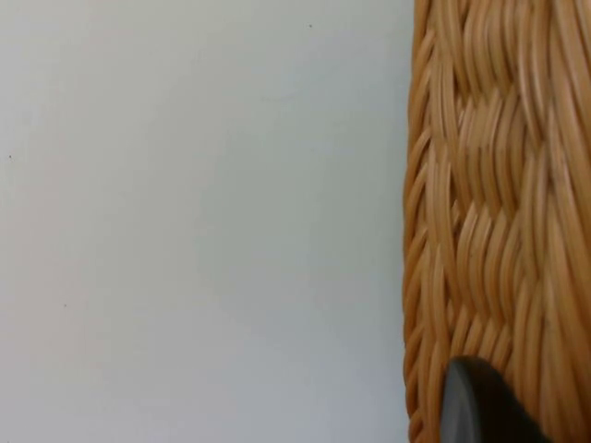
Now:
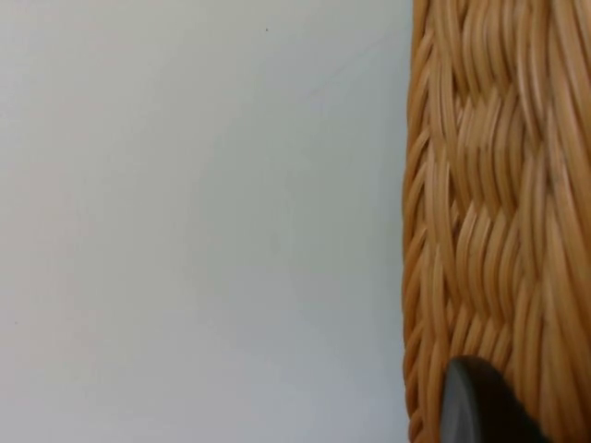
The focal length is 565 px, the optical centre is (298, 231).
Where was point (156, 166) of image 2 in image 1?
[202, 156]
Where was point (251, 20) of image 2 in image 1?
[295, 15]
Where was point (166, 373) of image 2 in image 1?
[209, 357]
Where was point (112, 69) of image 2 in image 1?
[162, 61]
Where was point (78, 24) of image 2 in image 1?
[130, 16]
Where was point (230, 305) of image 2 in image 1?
[270, 294]
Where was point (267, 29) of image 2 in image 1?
[310, 24]
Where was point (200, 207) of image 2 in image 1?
[243, 196]
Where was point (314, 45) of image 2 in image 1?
[355, 40]
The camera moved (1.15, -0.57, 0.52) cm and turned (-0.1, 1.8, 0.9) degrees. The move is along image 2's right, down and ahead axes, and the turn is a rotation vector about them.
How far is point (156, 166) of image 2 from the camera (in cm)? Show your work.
Same point in image 1: (202, 156)
Lens distortion: small
With the camera's turn undone = (202, 156) rotated by (0.1, -1.8, -0.9) degrees = (182, 156)
Disparity in x = 182 - 156 = 26 px
Pixels from centre = 182 - 298 = -116 px
Depth = (focal length * move right - pixels from centre * move ahead) / disparity = (565 * 1.15 - (-116) * 0.52) / 26 = (649.75 - (-60.32)) / 26 = 710.07 / 26 = 27.3 cm
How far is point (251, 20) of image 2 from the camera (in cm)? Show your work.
Same point in image 1: (295, 15)
Lens distortion: small
With the camera's turn undone = (295, 15) rotated by (0.1, -1.8, -0.9) degrees = (274, 14)
Disparity in x = 274 - 251 = 23 px
Pixels from centre = 274 - 298 = -24 px
Depth = (focal length * move right - pixels from centre * move ahead) / disparity = (565 * 1.15 - (-24) * 0.52) / 23 = (649.75 - (-12.48)) / 23 = 662.23 / 23 = 28.8 cm
